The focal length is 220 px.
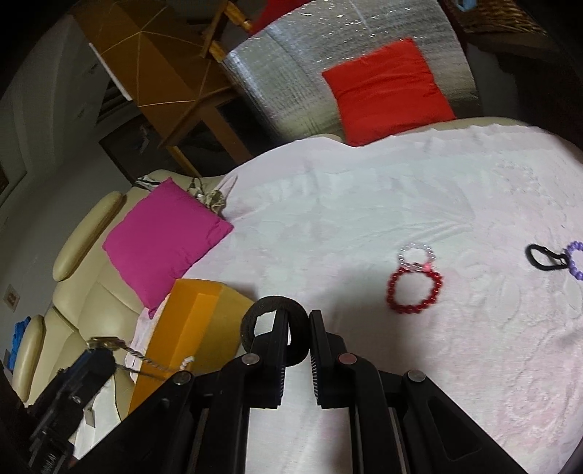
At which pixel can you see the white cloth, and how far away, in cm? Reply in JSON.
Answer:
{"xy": [328, 219], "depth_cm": 39.4}

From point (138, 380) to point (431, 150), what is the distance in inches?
29.94

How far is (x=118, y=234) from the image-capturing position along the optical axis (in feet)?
1.986

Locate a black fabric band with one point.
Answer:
[251,320]

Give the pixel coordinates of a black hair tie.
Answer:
(545, 257)

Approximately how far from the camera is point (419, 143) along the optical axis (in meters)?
0.406

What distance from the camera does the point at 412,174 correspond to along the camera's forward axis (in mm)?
348

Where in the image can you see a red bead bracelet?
[415,292]

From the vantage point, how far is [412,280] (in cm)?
22.4

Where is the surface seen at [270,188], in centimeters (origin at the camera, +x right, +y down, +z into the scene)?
(-7.2, -20.1, 63.9)

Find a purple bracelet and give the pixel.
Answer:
(576, 261)

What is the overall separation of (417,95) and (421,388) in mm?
803

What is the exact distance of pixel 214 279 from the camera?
0.487 meters

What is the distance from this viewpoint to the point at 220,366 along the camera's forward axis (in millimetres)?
274

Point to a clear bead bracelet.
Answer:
(417, 255)

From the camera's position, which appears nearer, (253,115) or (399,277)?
(399,277)

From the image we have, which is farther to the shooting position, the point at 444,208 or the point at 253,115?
the point at 253,115

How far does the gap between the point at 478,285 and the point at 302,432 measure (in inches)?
9.29

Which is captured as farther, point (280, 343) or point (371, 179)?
point (371, 179)

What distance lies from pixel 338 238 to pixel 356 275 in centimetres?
8.5

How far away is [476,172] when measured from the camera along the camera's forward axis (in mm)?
258

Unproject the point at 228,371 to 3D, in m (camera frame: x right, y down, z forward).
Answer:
(-0.024, 0.041, 0.071)

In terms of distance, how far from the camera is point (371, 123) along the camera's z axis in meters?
0.616
